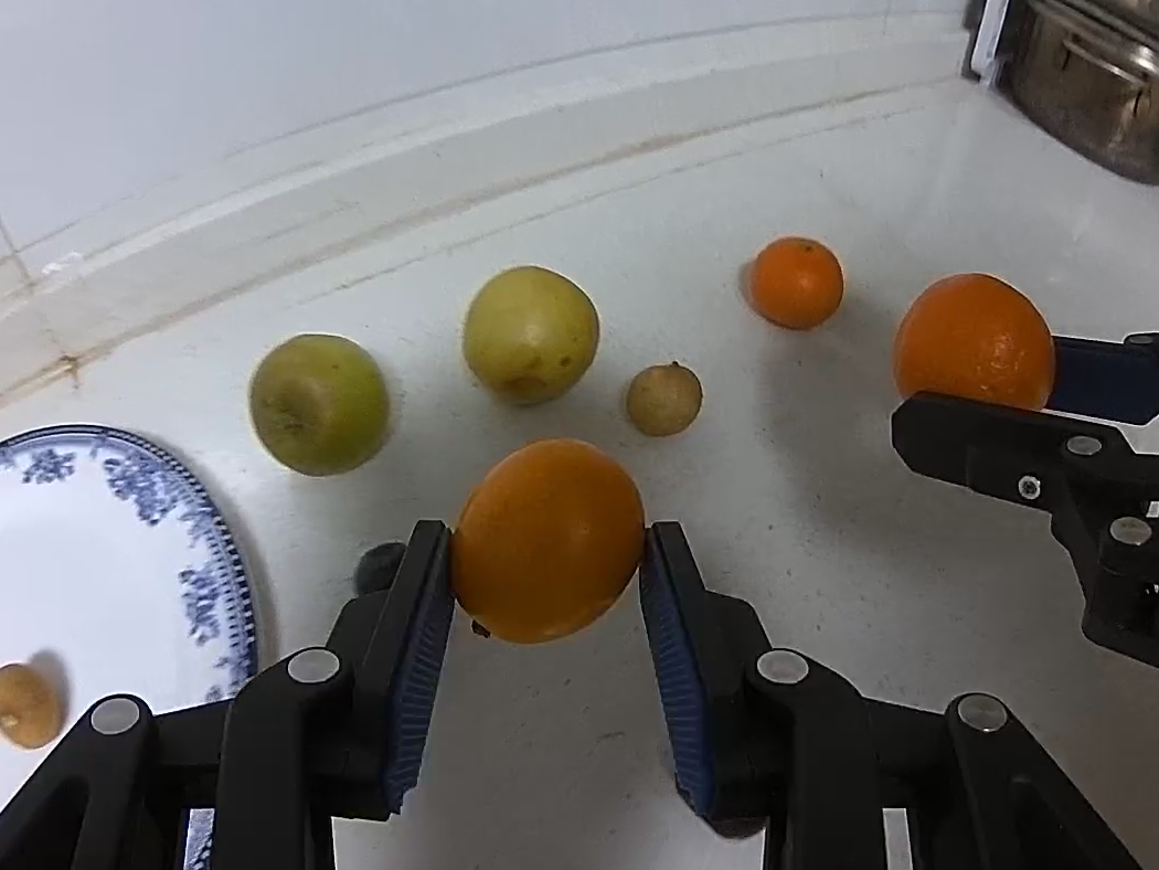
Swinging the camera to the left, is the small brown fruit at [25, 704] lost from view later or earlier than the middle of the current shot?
later
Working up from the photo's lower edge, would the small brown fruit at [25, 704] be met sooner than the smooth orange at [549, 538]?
yes
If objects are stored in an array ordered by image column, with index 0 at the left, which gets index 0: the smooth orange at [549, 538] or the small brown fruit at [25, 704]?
the small brown fruit
